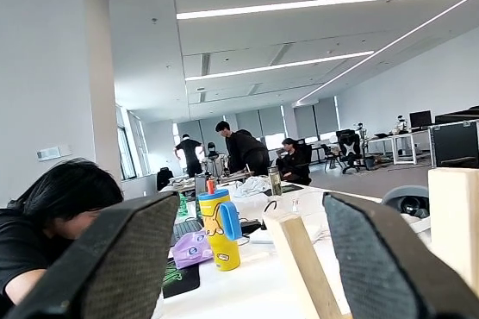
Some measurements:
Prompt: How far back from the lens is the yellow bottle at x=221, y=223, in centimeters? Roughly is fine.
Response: 66 centimeters

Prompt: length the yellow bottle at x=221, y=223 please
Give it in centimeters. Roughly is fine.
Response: 21 centimeters

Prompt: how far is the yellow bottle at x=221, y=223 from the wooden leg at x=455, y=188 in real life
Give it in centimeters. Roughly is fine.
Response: 51 centimeters

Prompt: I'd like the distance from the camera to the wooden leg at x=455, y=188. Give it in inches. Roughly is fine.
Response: 9 inches

